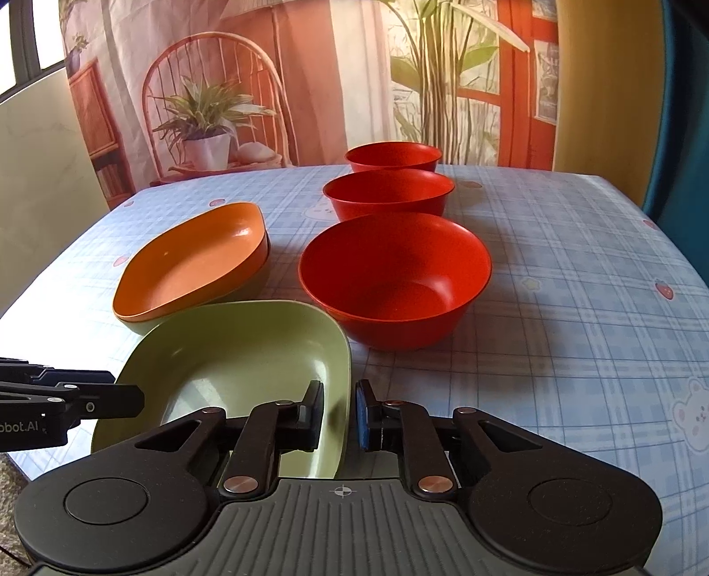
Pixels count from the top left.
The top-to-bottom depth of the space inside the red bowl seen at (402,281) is 1.8 inches.
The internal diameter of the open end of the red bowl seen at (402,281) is 4.4 inches.
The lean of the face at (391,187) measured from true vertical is 32°.
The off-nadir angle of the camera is 50°.
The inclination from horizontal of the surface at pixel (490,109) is 84°.
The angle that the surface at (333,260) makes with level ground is 59°.
